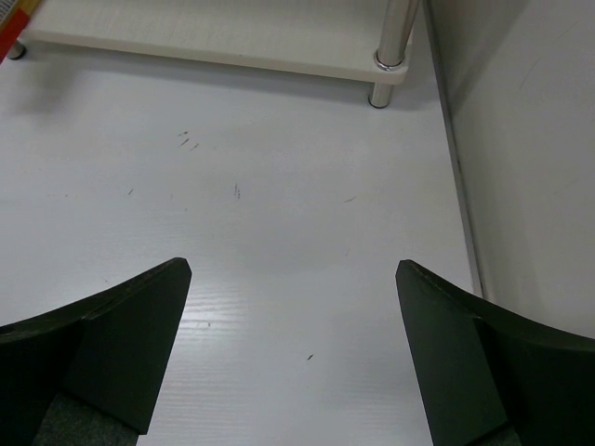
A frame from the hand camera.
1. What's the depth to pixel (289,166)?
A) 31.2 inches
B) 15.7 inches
B)
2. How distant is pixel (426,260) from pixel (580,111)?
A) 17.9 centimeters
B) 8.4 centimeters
A)
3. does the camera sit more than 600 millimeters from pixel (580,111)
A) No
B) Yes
A)
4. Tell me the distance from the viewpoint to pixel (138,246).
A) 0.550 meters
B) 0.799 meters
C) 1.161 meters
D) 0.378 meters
D)
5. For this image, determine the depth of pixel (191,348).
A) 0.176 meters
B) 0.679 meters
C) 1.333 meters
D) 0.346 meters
D)
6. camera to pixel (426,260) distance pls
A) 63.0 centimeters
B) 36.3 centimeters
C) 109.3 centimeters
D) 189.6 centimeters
B)
